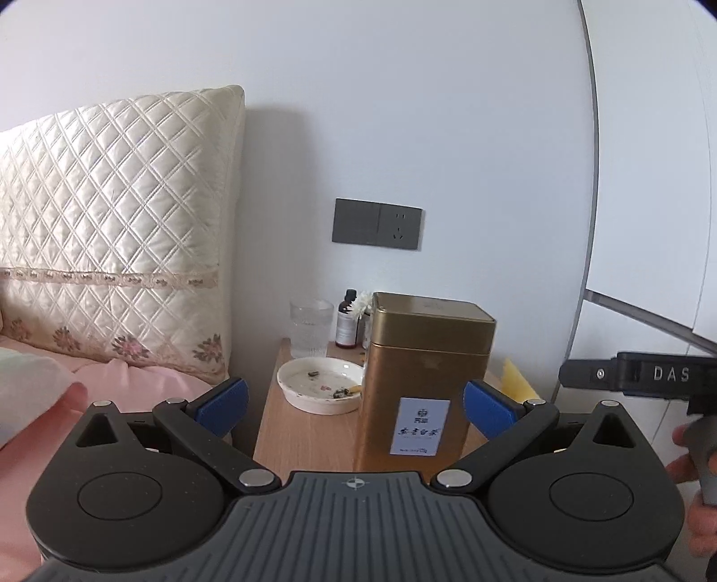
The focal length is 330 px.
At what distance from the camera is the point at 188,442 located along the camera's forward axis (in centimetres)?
6.8

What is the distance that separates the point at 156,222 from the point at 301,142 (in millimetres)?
281

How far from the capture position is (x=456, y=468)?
0.206 ft

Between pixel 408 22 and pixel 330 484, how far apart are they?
2.414 feet

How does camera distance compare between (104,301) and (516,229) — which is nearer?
(104,301)

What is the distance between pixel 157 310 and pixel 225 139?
277 millimetres

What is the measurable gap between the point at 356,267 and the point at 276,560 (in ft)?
1.883

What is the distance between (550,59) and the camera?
0.529 m

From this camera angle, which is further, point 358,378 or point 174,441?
point 358,378

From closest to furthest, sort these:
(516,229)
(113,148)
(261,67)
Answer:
(113,148), (261,67), (516,229)

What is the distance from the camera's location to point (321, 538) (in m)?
0.042

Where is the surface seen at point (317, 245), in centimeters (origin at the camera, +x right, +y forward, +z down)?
(-7.9, 57.7, -10.2)

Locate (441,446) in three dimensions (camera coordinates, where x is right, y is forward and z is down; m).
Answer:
(0.065, 0.245, 0.117)

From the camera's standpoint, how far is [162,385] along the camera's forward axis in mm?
393

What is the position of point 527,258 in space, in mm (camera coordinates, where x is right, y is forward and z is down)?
(361, 650, -96)

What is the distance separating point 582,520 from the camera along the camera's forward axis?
3.9cm

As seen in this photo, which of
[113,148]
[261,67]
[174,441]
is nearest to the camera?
[174,441]

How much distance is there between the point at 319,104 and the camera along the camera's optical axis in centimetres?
50.7

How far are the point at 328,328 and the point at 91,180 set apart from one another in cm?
47.2

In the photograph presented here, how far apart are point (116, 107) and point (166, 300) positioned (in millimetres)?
337

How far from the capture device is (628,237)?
0.519 metres

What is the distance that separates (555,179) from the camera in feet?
2.000

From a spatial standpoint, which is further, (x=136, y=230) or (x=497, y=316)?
(x=497, y=316)
